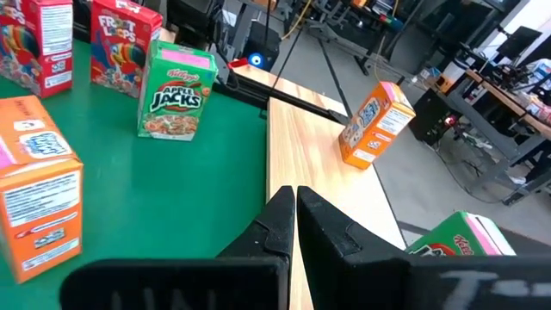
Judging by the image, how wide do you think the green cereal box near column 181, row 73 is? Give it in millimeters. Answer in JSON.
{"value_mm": 75}
